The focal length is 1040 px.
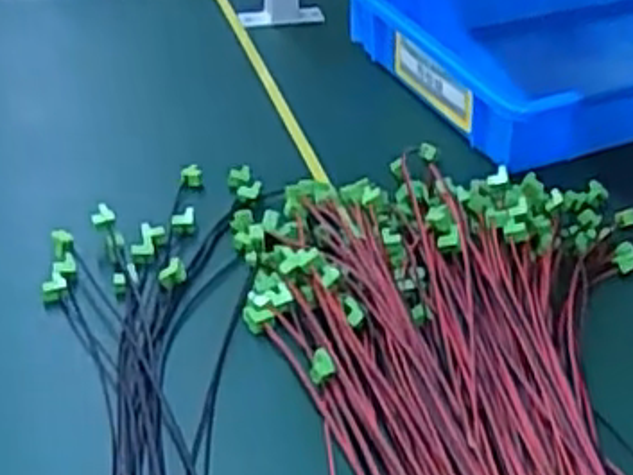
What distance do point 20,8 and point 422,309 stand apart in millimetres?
579

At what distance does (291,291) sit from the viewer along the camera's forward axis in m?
0.70

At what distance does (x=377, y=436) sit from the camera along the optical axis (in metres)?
0.61

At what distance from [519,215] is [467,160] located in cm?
14.4

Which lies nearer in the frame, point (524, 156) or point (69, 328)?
point (69, 328)

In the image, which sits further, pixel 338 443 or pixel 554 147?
pixel 554 147

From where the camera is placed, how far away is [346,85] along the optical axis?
3.478ft

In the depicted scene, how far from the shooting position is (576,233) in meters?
0.79

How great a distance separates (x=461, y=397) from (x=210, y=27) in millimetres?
591

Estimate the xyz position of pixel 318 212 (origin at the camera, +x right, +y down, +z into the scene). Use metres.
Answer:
(0.001, -0.019, 0.766)

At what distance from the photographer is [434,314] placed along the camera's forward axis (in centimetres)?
69.6

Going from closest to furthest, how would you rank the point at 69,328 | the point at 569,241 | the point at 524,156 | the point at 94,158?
the point at 69,328 → the point at 569,241 → the point at 524,156 → the point at 94,158

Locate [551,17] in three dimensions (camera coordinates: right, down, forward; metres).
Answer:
(0.263, -0.247, 1.137)

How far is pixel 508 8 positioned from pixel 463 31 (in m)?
0.06

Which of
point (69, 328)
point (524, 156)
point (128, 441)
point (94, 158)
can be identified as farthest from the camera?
point (94, 158)

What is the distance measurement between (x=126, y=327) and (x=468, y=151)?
363 millimetres

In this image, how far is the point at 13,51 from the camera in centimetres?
105.2

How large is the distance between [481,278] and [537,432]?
0.12 m

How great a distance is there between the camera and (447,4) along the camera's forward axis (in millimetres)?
1096

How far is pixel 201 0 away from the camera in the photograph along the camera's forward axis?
1.08 m

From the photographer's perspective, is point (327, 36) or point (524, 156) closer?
point (524, 156)

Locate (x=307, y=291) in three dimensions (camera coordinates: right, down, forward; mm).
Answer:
(-6, 36, 701)

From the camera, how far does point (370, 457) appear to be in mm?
605
